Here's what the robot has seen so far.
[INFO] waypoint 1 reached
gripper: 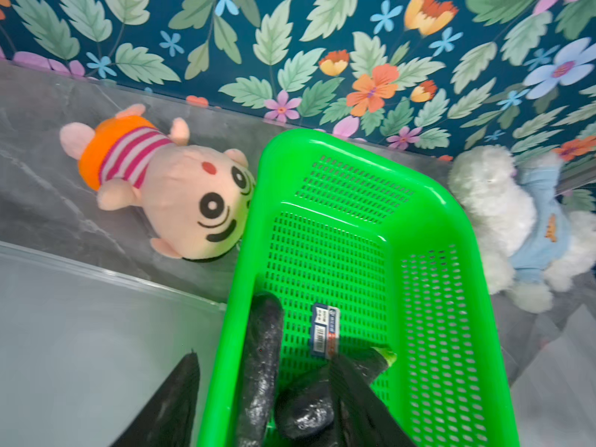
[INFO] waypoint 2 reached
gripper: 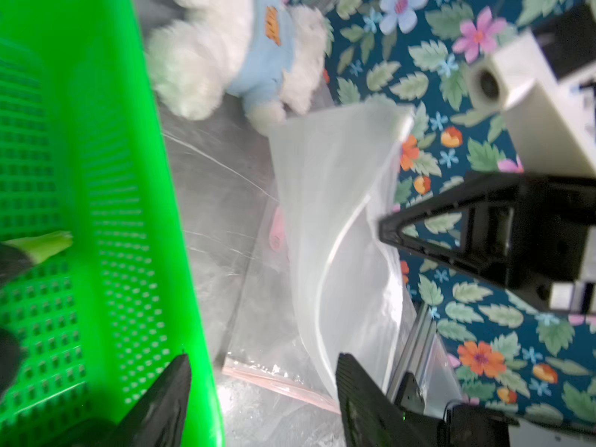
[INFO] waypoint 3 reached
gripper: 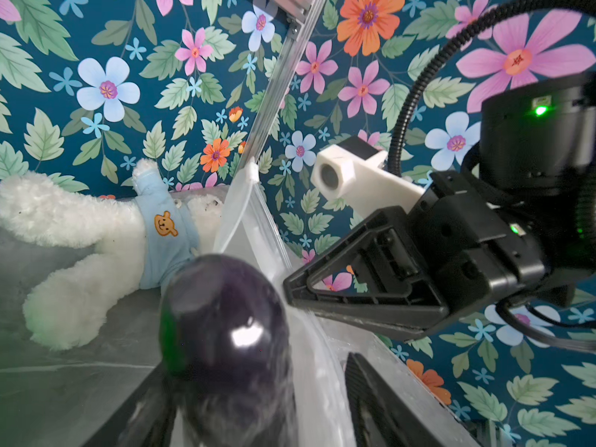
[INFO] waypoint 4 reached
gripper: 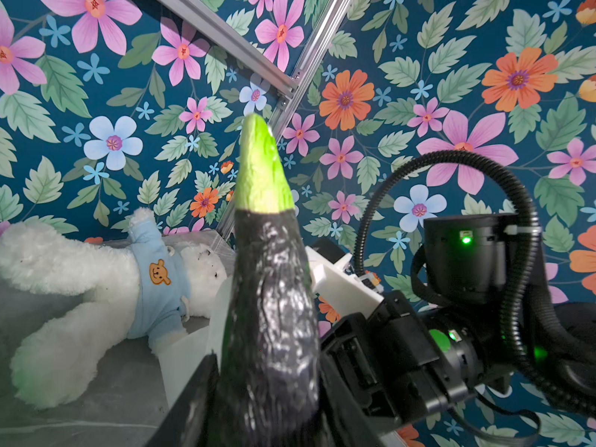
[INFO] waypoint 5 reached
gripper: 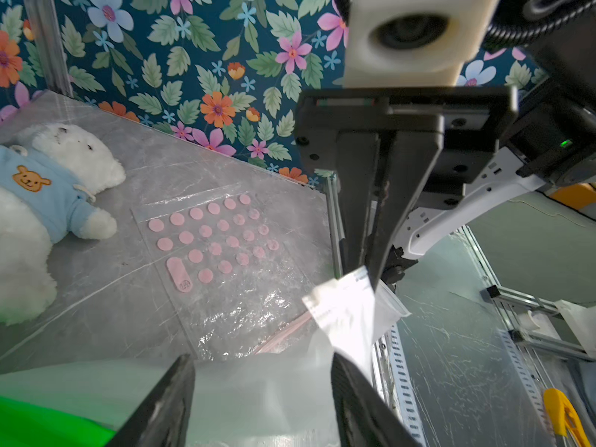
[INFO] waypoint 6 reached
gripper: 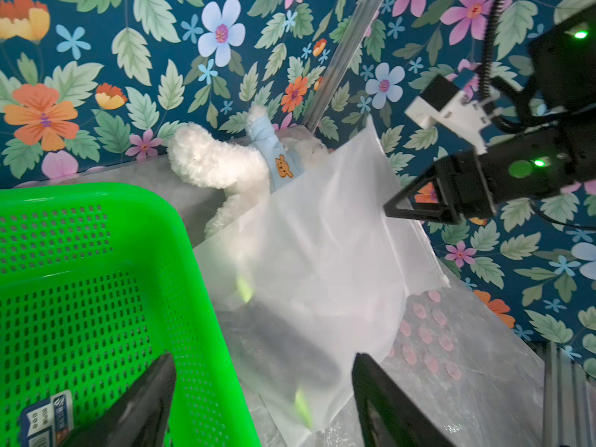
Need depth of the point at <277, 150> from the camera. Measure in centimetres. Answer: 40.8 centimetres
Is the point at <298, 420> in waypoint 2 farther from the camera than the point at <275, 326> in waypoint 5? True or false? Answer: false
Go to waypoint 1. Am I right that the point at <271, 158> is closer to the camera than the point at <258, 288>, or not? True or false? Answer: true
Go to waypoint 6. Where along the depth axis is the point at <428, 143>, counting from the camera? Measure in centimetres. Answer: 59.6 centimetres
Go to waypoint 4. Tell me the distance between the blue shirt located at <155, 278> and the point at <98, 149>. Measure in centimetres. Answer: 21.2 centimetres
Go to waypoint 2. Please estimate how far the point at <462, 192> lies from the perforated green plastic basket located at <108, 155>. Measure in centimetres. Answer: 23.2 centimetres
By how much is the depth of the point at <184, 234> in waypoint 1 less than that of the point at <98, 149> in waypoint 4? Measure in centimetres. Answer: 15.2 centimetres
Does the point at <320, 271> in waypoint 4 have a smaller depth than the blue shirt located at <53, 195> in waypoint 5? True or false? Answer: true
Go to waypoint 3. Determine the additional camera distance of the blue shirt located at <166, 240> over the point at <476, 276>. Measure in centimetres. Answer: 20.4 centimetres
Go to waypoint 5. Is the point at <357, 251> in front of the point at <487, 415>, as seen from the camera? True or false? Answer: true
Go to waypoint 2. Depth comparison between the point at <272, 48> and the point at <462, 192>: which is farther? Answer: the point at <272, 48>
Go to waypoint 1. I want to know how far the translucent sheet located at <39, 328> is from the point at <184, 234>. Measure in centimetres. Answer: 14.8 centimetres
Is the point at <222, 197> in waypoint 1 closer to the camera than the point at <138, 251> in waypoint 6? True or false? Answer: true
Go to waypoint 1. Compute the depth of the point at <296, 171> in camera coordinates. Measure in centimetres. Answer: 29.9 centimetres
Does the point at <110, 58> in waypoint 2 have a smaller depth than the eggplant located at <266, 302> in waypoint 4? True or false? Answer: false
